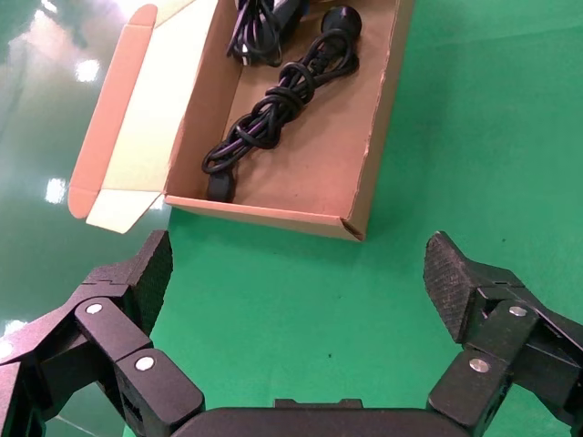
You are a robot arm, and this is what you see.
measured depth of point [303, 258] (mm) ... 340
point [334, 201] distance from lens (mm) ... 337
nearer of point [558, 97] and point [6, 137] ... point [558, 97]
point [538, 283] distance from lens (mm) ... 265
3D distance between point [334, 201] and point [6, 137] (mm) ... 551
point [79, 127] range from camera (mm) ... 516
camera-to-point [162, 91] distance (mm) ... 458
